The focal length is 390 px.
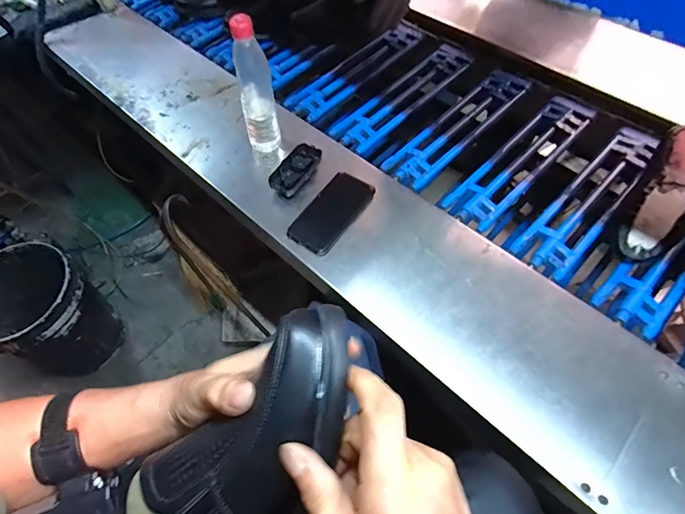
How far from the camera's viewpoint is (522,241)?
706mm

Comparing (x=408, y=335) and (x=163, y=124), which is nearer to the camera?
(x=408, y=335)

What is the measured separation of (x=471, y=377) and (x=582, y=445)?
0.145 m

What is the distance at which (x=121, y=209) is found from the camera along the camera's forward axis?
1662 mm

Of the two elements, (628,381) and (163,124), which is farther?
(163,124)

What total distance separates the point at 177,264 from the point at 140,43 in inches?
30.91

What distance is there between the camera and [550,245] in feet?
2.225

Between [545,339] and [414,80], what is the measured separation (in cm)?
65.7

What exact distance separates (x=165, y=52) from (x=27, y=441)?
0.944 metres

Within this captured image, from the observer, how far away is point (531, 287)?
23.59 inches

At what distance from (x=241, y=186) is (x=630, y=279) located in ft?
2.212

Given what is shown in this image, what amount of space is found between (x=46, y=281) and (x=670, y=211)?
4.990ft

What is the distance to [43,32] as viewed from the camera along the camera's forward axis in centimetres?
101.6

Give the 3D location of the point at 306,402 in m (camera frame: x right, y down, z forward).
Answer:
(-0.021, 0.084, 0.217)

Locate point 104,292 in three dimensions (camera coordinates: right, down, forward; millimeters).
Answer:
(-924, 138, 1445)

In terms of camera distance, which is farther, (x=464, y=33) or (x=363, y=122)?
(x=464, y=33)

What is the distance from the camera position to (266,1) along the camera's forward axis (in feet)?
3.336

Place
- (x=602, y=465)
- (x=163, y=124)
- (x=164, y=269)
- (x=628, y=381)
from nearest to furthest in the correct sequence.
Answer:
(x=602, y=465), (x=628, y=381), (x=163, y=124), (x=164, y=269)

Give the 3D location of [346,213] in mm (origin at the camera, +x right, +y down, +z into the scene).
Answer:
(4, -71, 672)

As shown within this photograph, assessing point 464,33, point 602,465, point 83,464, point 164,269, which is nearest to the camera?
point 83,464

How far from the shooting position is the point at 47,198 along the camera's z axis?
1608 mm

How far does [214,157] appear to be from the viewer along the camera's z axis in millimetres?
756

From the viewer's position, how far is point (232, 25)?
1.904 ft
